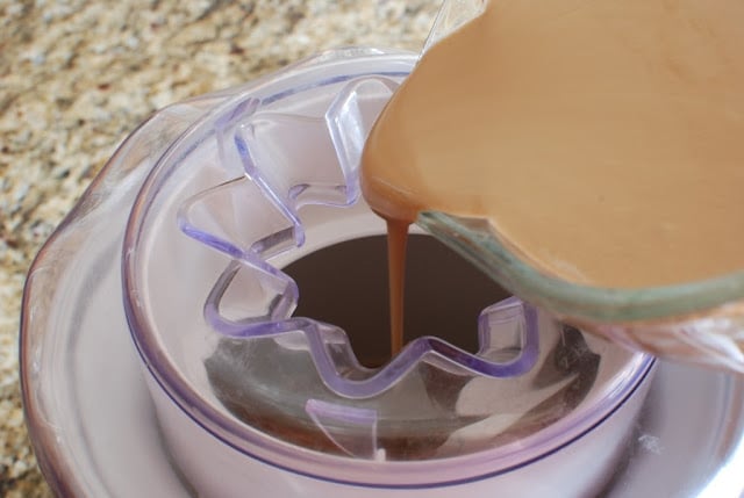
Query: What's the z-distance of pixel (264, 99) from the camera? (in mm) Digits only.
Result: 567
Query: Where along the depth axis is the clear plastic lid, counting from the camera? (in mm) Digits only.
Result: 502
Query: For the log: distance between pixel (599, 101) and the clear plastic lid at pixel (309, 365)? (in mm) Digits only.
Result: 120
Query: Tell me how far into the scene pixel (183, 379) sits, measured from the camera. (in mm) Digits only.
Result: 483
Query: I want to know how far pixel (599, 101) is from the camera. (in mm) Digits only.
Result: 494
